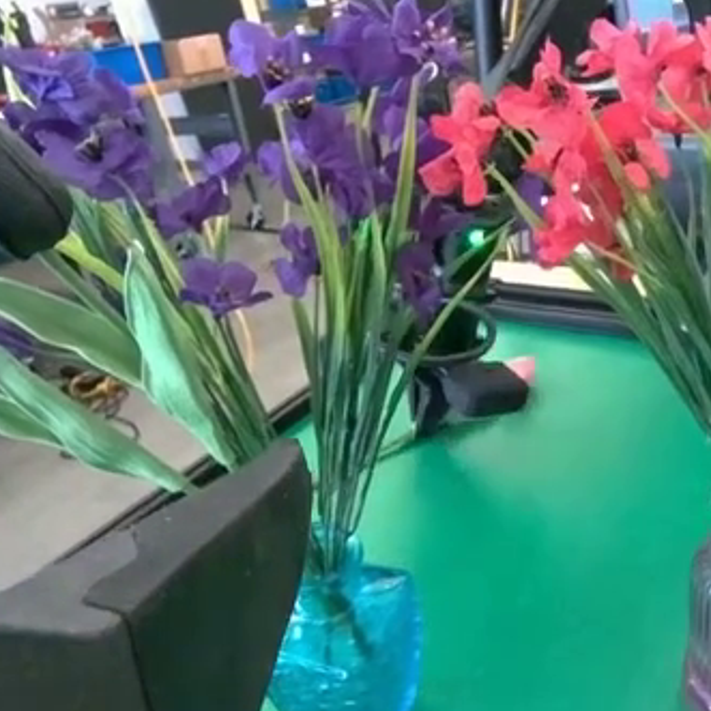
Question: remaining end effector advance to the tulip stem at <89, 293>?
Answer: 0.13 m from the fingertips.

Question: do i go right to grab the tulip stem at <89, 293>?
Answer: no

